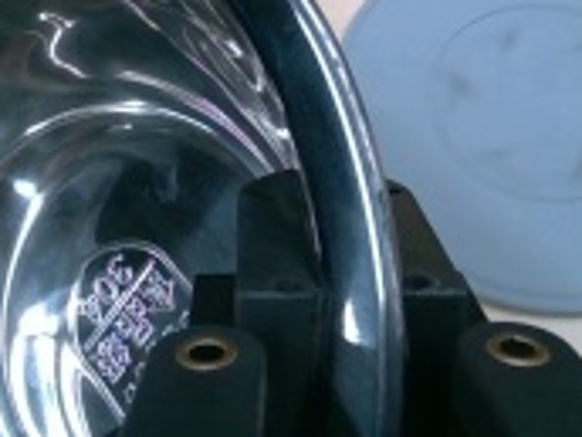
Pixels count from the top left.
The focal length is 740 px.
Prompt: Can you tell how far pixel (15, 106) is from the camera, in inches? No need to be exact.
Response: Pixel (15, 106) sits about 6 inches away.

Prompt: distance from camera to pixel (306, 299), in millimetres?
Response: Estimated at 75 millimetres.

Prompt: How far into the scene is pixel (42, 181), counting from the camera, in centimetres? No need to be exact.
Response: Approximately 16 centimetres.

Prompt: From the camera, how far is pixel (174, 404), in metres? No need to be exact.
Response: 0.06 metres, roughly.

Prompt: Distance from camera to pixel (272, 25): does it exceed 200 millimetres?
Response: Nope.

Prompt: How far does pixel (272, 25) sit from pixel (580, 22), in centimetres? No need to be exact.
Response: My estimate is 24 centimetres.

